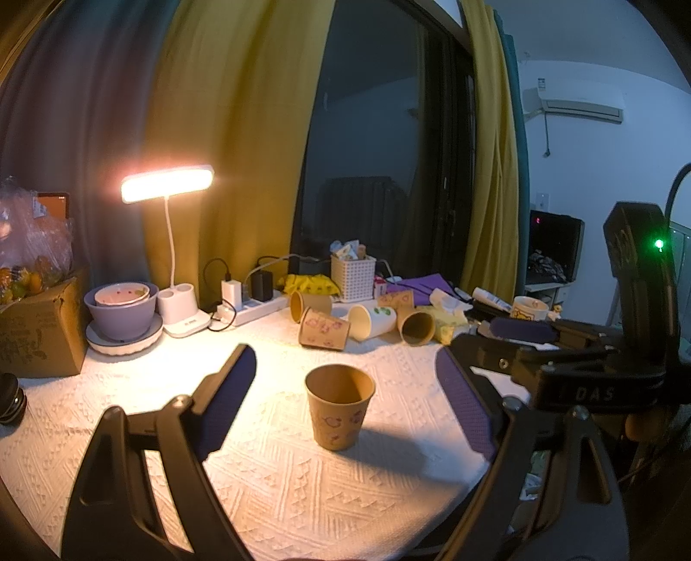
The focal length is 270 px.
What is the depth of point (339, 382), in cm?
29.0
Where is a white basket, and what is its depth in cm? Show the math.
Position in the image: (353, 277)
Edges: (332, 279), (373, 279)
Apparent span = 373 - 332 = 41 px
Physical span ≈ 11.3 cm
Distance = focal length * physical span / apparent span = 270 * 11.3 / 41 = 74.4 cm
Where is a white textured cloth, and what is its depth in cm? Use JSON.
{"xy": [291, 497], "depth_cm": 18.4}
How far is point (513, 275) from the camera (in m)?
1.09
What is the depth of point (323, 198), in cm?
85.2
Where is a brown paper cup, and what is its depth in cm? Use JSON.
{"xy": [339, 390], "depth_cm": 29.1}
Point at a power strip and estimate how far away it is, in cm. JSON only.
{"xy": [253, 310], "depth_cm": 56.0}
